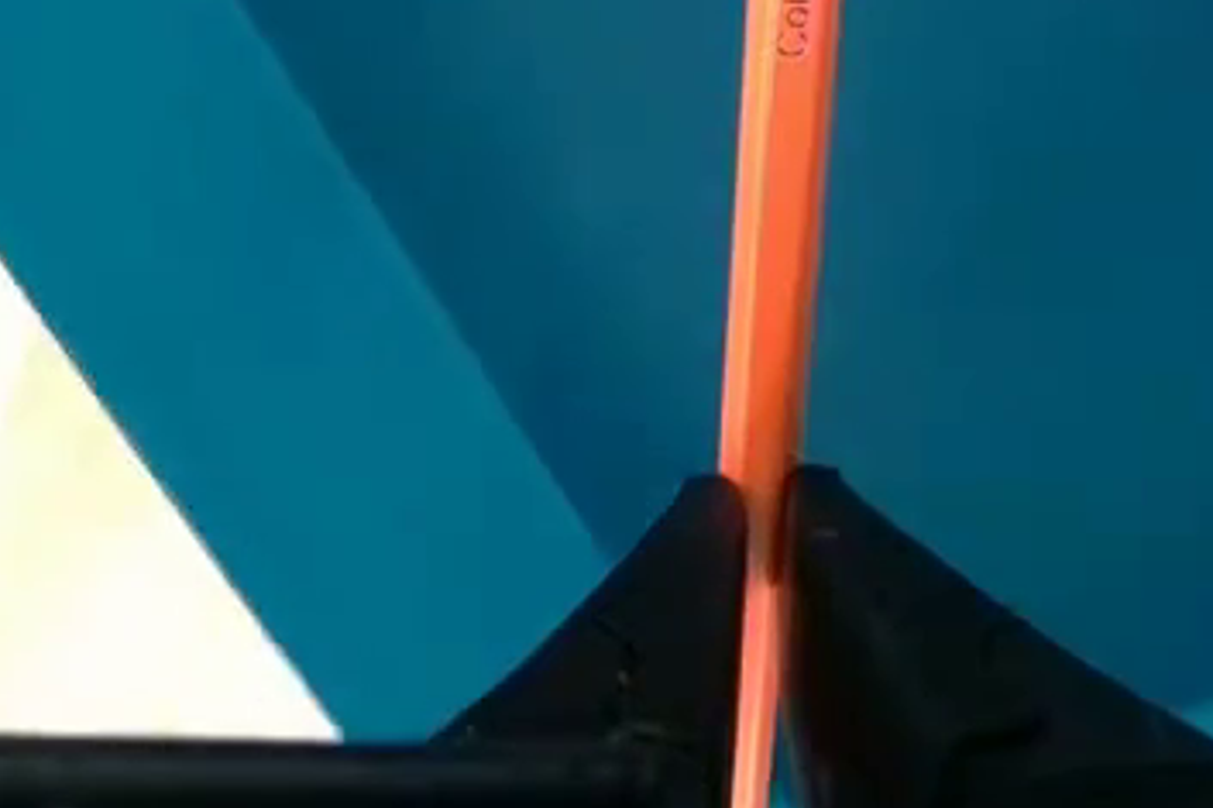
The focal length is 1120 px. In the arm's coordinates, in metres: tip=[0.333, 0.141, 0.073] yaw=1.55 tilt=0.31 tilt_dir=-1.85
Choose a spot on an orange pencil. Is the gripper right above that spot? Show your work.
Orange pencil: at (774, 122)
Where the gripper would land: (864, 323)
Gap right in the picture ≈ 0.002 m
Gap up in the picture ≈ 0.040 m
Picture right, in the arm's axes = (cos(yaw), sin(yaw)) = (cos(1.55), sin(1.55)) = (0.021, 1.000)
Picture up, in the arm's axes = (-sin(yaw), cos(yaw)) = (-1.000, 0.021)
Move = gap right * picture right + gap up * picture up = 0.002 * (0.021, 1.000) + 0.040 * (-1.000, 0.021) = (-0.040, 0.003) m
New position = tip + move = (0.333, 0.141) + (-0.040, 0.003) = (0.293, 0.144) m
Distance to move = sqrt((-0.040)^2 + 0.003^2) = 0.040 m
Lined up (within 0.02 m)? 0.040 >= 0.02, so no
